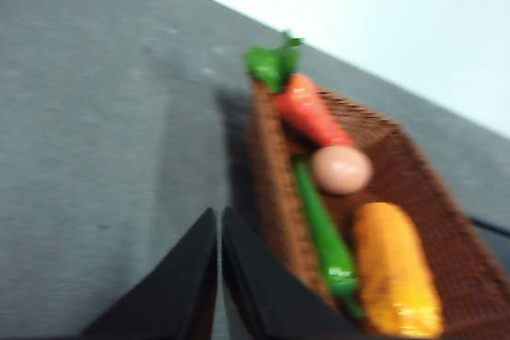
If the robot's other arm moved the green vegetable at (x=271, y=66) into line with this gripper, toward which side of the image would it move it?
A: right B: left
B
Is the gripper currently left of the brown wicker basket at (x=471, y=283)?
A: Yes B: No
A
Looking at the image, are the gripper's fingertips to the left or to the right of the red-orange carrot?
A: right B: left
B
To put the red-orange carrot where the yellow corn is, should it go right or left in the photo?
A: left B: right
B
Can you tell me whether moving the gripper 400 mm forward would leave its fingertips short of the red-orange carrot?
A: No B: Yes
A
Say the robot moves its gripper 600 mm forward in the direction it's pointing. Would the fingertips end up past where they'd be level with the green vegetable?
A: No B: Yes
B
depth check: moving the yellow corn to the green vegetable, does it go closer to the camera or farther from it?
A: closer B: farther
B
